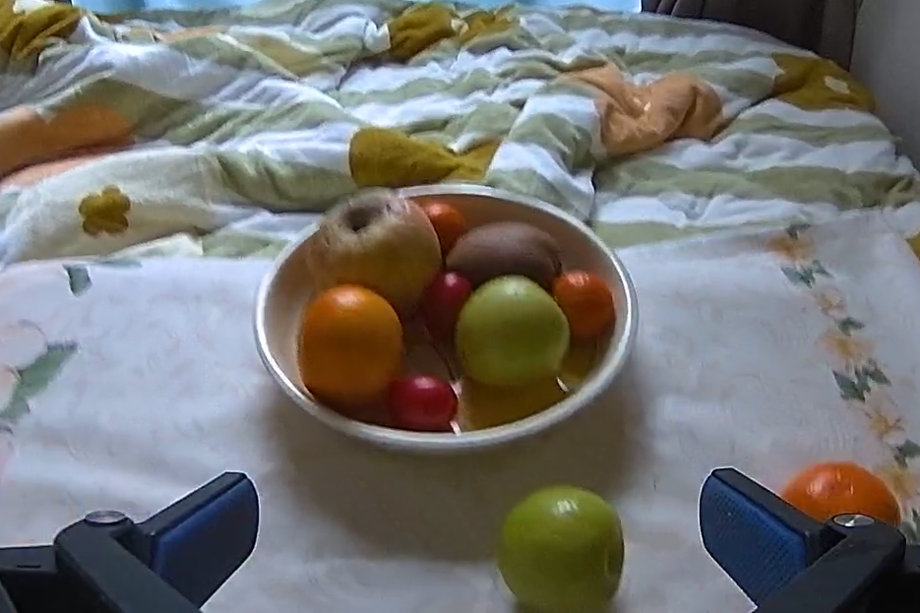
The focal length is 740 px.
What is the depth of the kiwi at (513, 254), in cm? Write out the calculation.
Actual size ≈ 6.0 cm
Edge pixels: (449, 253), (560, 256)
Size in the image = √((560 - 449)² + (256 - 253)²) = 111 px
Distance = focal length × actual size / size in the image = 740 × 6.0 / 111 = 40.0 cm
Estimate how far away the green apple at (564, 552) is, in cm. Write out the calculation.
Actual size ≈ 4.7 cm
Edge pixels: (500, 543), (623, 561)
Size in the image = √((623 - 500)² + (561 - 543)²) = 124 px
Distance = focal length × actual size / size in the image = 740 × 4.7 / 124 = 28.0 cm
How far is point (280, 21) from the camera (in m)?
1.171
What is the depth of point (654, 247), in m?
0.488
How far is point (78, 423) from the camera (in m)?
0.349
